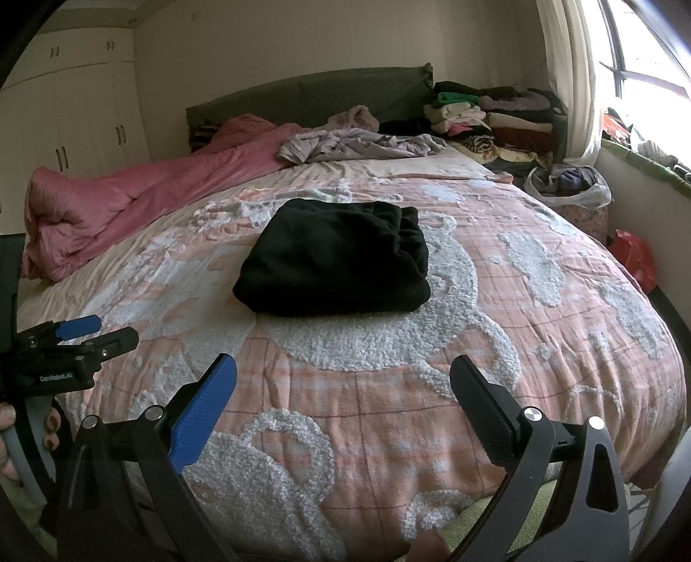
pixel of the green headboard ... column 310, row 95
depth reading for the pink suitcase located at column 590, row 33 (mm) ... No pink suitcase visible.
the point at column 117, row 325 distance from the point at column 350, row 368 (mm) ... 347
true distance the point at column 442, row 86 to the pink duvet located at column 142, row 194 (mm) ... 1889
depth to the crumpled lilac garment (mm) ... 988
distance the black garment located at column 336, row 259 to the point at column 502, row 302 (mm) ... 181
